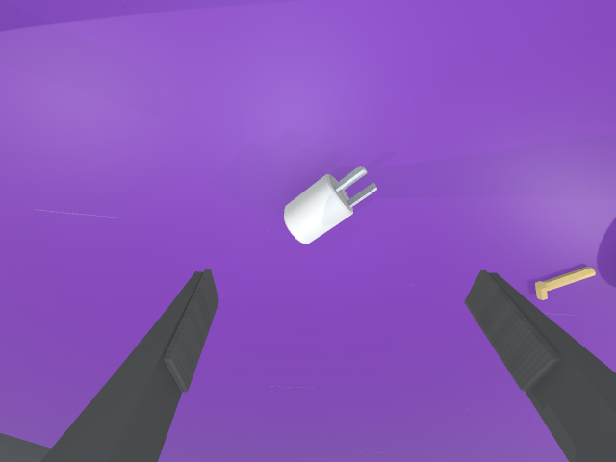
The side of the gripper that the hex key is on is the right.
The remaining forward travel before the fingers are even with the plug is 5.1 cm.
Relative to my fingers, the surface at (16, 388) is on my left.
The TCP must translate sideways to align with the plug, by 0.5 cm left.
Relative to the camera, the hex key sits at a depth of 20.3 cm.
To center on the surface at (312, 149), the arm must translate left.
